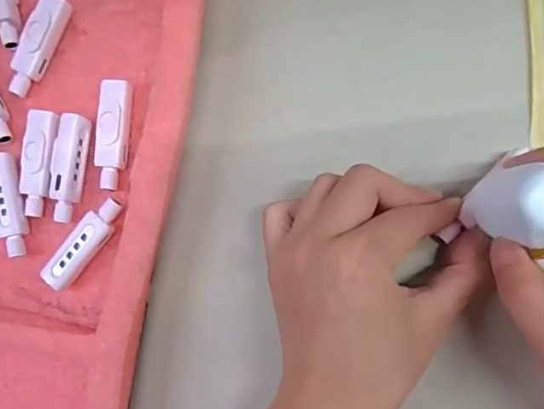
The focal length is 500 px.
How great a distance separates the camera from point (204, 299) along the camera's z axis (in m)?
0.272

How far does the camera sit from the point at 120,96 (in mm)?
264

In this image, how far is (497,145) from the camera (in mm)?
273

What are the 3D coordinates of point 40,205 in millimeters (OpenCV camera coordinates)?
(-128, 1, 269)

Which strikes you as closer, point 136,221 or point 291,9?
point 136,221

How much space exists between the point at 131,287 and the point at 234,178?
0.082 m

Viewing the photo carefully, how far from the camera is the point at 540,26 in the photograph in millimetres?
276

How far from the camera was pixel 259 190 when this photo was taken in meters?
0.279

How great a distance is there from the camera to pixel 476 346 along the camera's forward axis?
259 mm

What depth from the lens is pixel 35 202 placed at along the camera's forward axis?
0.268m

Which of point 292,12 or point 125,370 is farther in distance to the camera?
point 292,12

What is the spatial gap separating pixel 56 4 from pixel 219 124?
107mm

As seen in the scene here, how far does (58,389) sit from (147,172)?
0.127 m

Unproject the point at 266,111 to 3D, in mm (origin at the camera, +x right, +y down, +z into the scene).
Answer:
(-4, -50, 287)

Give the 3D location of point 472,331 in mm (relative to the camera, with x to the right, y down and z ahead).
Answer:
(102, 66, 261)

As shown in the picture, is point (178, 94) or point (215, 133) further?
point (215, 133)

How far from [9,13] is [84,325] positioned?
17.5 centimetres

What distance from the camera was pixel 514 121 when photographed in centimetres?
27.3

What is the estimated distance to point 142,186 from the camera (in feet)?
0.822

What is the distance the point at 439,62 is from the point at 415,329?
14.8 centimetres

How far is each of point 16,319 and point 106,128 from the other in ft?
0.372
